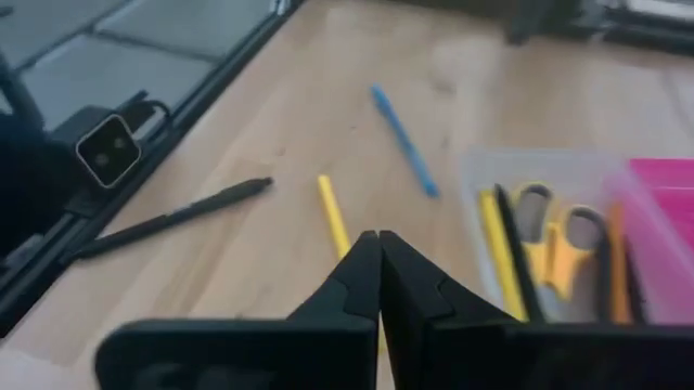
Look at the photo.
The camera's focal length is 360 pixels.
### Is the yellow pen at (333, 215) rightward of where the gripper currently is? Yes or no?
No.

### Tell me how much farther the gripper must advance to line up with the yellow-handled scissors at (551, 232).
Around 13.8 centimetres to go.

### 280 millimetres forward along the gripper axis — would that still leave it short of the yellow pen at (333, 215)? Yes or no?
No.

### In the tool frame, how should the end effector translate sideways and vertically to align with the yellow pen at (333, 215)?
Aligning the claw with the yellow pen at (333, 215) in the gripper's frame takes 2.0 centimetres to the left and 5.2 centimetres down.

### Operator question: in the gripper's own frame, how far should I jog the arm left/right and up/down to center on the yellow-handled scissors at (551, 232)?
Move 14.1 centimetres to the right and 6.3 centimetres down.

